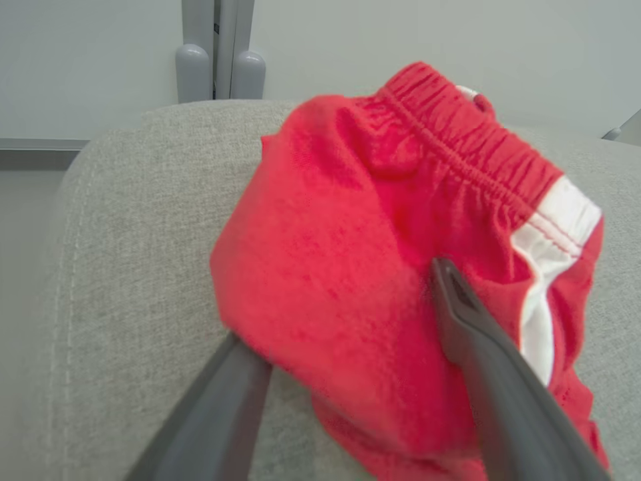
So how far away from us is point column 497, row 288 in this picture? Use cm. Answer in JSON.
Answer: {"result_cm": 8.7}
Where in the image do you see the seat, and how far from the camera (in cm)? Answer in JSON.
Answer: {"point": [127, 234], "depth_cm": 15.3}
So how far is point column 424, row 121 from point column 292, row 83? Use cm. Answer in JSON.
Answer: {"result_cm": 43.9}
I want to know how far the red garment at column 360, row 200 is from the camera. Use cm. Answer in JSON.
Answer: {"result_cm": 10.1}
